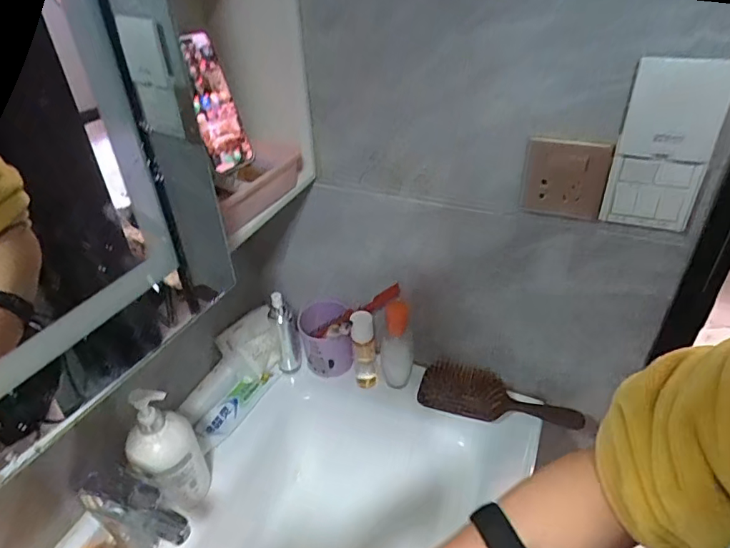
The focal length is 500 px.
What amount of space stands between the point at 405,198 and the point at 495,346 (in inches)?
10.64

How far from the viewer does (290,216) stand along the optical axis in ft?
2.527

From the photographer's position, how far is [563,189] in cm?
56.9

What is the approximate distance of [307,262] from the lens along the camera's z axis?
809 mm

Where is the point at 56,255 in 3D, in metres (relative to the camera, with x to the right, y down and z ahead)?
(-0.443, -0.027, 0.721)

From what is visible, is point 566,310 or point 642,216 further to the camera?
point 566,310

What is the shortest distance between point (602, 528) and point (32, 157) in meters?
0.751

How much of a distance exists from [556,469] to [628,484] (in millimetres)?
77

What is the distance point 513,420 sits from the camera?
73.3 cm

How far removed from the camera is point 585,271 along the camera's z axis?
0.626 metres

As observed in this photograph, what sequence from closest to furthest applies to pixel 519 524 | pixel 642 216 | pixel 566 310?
pixel 519 524 < pixel 642 216 < pixel 566 310

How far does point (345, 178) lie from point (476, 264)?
214 mm

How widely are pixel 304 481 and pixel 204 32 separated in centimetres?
63.6

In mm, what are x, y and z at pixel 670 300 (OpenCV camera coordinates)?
(374, 32, 614)

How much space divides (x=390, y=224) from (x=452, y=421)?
0.993 ft

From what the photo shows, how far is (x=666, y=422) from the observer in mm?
298

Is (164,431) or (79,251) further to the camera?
(79,251)

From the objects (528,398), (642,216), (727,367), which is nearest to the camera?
(727,367)

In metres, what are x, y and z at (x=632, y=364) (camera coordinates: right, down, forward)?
(0.373, 0.126, 0.700)

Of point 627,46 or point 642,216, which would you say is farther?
point 642,216

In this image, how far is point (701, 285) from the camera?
1.927 ft

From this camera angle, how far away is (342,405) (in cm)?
78.3

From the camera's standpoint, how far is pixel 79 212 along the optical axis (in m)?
0.695
